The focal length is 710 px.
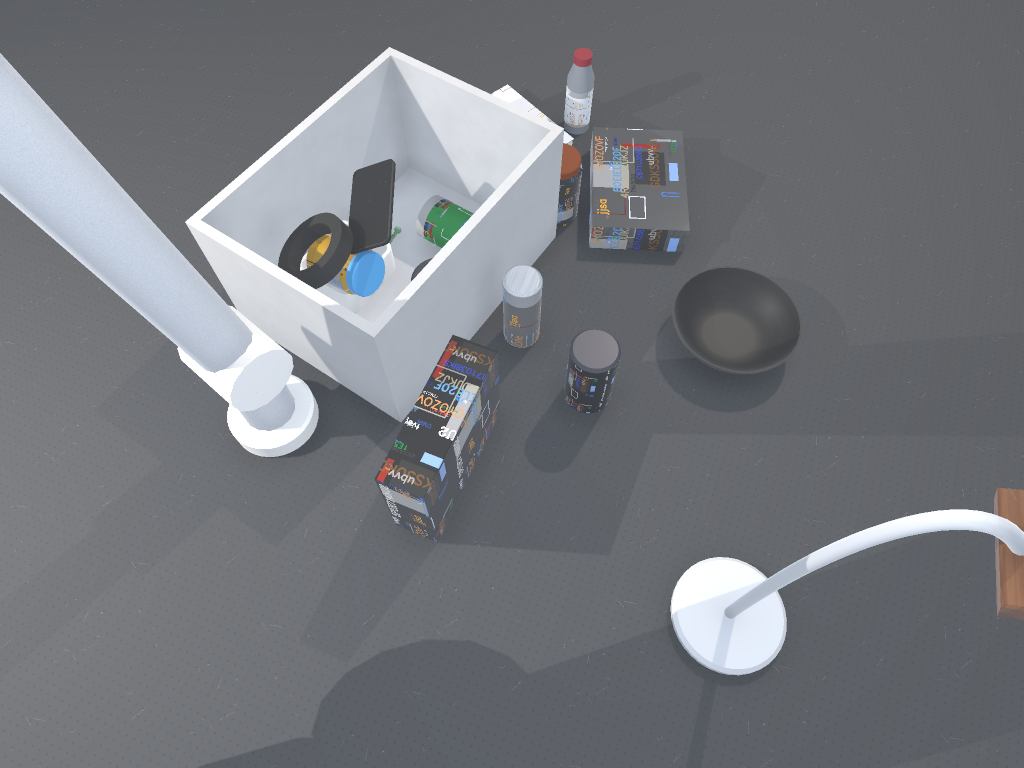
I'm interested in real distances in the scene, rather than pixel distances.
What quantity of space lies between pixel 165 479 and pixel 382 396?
0.310 metres

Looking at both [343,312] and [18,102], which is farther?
[343,312]

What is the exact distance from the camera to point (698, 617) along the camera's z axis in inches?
33.41

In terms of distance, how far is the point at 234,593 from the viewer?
88.0 cm

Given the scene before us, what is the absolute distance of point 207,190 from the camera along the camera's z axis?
119.9 cm

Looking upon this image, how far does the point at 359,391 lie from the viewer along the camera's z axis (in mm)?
995

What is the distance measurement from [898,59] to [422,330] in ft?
3.642

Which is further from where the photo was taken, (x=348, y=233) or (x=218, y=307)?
(x=348, y=233)

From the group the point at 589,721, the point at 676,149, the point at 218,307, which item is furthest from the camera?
the point at 676,149

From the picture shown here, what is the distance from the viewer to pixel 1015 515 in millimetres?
513

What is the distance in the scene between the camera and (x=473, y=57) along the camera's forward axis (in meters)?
1.362

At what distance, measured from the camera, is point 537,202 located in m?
1.010

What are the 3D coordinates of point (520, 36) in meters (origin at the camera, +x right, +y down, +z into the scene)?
(0.017, -0.677, 1.392)

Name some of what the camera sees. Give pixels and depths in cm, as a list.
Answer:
- box [638, 190]: 113.0 cm

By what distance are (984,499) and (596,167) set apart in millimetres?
730

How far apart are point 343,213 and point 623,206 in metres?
0.440

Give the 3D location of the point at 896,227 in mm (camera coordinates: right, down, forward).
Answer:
(624, -254, 1160)

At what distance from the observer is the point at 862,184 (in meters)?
1.205
